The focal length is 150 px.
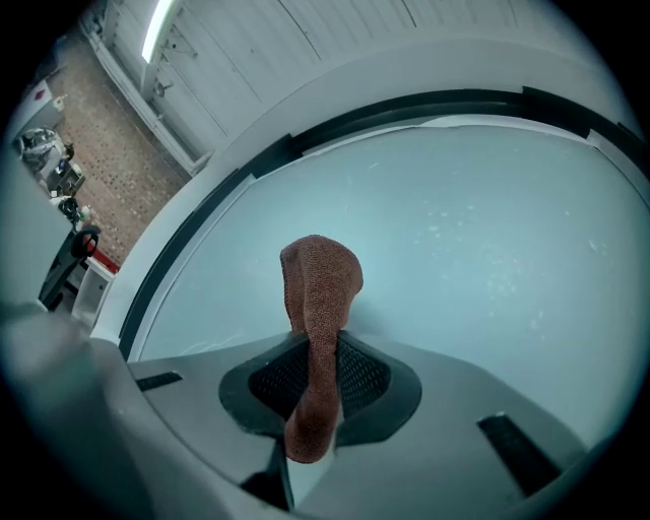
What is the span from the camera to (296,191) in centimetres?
38.9

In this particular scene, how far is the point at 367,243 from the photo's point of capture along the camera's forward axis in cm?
18.1

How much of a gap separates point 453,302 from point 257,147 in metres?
1.703

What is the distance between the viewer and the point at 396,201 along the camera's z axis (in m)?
0.199

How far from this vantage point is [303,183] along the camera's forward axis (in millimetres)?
404

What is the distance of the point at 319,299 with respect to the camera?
0.098 m

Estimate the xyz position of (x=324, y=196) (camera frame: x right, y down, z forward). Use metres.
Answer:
(-0.002, -0.125, 0.298)

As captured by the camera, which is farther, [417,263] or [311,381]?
[417,263]

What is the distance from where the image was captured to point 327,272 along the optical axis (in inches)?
4.01

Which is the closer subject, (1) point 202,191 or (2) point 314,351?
(2) point 314,351

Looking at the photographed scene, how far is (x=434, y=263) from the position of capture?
12.9cm

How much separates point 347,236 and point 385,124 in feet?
3.092

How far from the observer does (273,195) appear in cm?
46.3

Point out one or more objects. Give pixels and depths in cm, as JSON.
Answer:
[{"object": "cloth", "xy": [323, 284], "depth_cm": 10.0}]

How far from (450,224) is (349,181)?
0.212 meters

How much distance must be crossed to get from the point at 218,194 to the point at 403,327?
93.0 centimetres

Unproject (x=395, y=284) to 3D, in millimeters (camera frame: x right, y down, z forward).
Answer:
(66, 25, 137)

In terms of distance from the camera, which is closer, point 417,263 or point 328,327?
point 328,327
